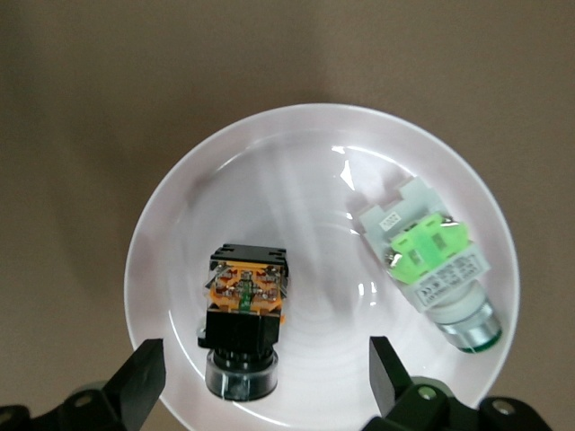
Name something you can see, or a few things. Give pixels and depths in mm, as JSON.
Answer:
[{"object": "green switch", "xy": [431, 260], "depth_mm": 145}, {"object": "orange switch", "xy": [243, 314], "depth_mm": 150}]

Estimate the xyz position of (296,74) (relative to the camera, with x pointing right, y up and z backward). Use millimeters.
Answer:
(3, 67, -163)

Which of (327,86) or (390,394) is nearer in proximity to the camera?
(390,394)

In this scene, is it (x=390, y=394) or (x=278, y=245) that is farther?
(x=278, y=245)

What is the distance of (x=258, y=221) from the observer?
17.3 centimetres

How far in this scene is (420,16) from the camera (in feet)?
0.518

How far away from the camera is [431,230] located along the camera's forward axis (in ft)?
0.472

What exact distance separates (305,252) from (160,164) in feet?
0.278

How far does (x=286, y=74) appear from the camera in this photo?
0.163 metres

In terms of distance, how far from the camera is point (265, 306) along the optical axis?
15.3 cm

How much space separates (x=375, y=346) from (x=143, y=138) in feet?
0.467

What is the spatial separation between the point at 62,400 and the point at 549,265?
0.273 meters

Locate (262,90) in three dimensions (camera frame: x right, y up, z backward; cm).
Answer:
(-1.3, 6.0, -16.5)

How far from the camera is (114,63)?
16.4cm

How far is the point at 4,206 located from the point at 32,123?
1.80 inches

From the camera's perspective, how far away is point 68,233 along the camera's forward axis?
0.178 meters

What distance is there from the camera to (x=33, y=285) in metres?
0.183

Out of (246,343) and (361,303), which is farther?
(361,303)
